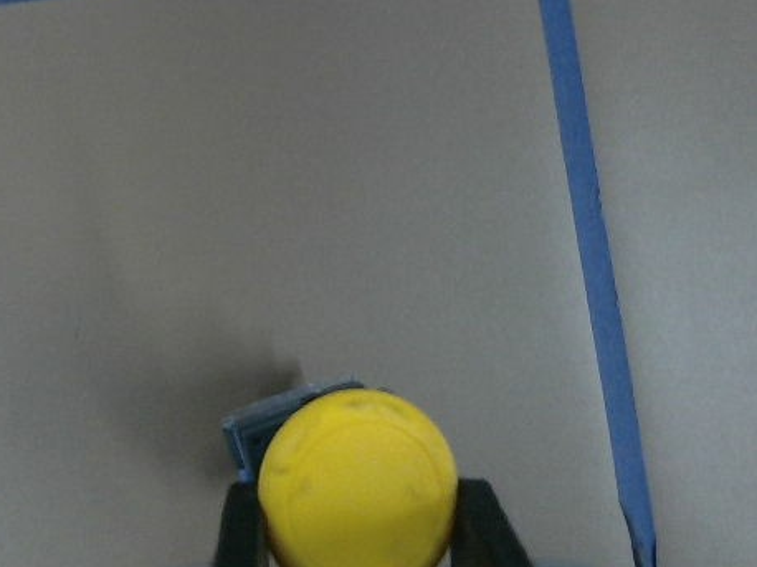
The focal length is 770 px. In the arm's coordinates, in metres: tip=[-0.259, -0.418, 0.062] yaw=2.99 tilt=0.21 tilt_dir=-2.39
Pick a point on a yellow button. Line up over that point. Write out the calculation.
Yellow button: at (357, 483)
Where the gripper would land: (357, 528)
Offset right in the picture ≈ -0.003 m
Offset up in the picture ≈ 0.013 m
Picture right, in the arm's axes = (cos(yaw), sin(yaw)) = (cos(2.99), sin(2.99)) = (-0.989, 0.151)
Picture up, in the arm's axes = (-sin(yaw), cos(yaw)) = (-0.151, -0.989)
Move = offset right * picture right + offset up * picture up = -0.003 * (-0.989, 0.151) + 0.013 * (-0.151, -0.989) = (0.001, -0.013) m
New position = tip + move = (-0.259, -0.418) + (0.001, -0.013) = (-0.258, -0.431) m
Length of the move = sqrt(0.001^2 + (-0.013)^2) = 0.013 m
Lined up to begin with (within 0.02 m)? 0.013 < 0.02, so yes
